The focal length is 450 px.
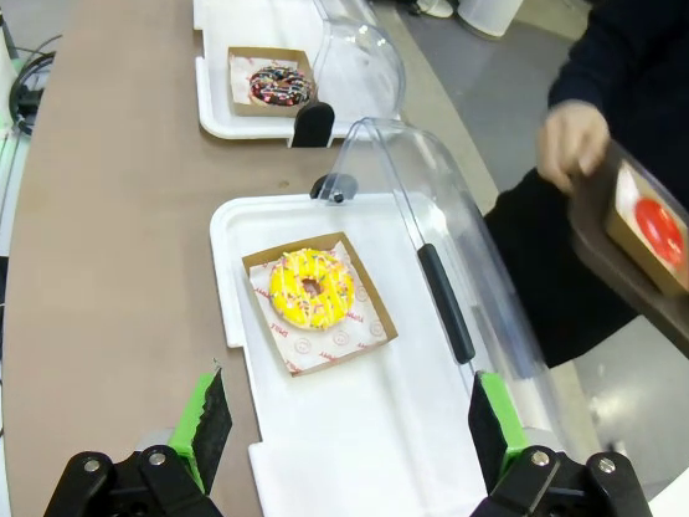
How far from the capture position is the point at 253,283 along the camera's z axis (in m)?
0.480

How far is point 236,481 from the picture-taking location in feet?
1.276

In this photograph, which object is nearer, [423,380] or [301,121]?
[423,380]

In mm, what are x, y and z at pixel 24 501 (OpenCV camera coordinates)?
(-309, 235, 308)

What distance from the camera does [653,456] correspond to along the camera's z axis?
1.609 metres

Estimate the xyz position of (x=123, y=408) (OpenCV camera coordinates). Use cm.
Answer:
(-21.8, 14.8, 39.1)

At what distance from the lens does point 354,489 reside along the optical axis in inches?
16.08

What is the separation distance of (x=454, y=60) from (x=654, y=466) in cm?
259.9

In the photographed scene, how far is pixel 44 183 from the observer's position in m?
0.483

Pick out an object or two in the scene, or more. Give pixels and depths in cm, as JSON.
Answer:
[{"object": "yellow donut", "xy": [309, 290], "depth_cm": 48.0}]

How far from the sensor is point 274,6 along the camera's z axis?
798mm

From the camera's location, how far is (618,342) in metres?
1.897

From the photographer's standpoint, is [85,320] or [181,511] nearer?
[181,511]

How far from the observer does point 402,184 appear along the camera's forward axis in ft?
1.288

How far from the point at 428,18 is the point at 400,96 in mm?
2750

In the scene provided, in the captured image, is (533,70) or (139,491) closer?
(139,491)

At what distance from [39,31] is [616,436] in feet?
10.741

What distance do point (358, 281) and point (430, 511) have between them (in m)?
0.270
